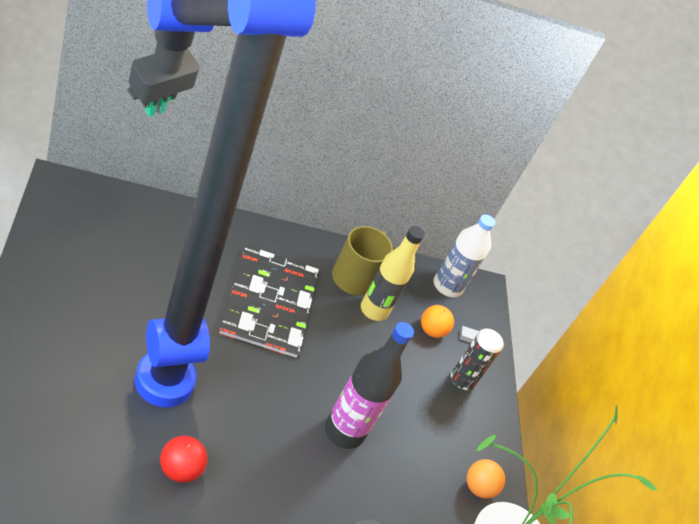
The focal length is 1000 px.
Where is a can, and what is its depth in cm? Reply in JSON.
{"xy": [476, 359], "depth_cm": 185.2}
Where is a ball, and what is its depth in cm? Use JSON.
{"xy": [486, 479], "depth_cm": 172.9}
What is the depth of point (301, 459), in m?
1.71
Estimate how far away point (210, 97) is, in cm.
211.5
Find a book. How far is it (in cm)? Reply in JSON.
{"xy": [270, 302], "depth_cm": 189.5}
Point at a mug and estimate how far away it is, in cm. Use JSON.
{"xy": [356, 267], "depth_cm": 193.8}
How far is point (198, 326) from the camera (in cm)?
158.3
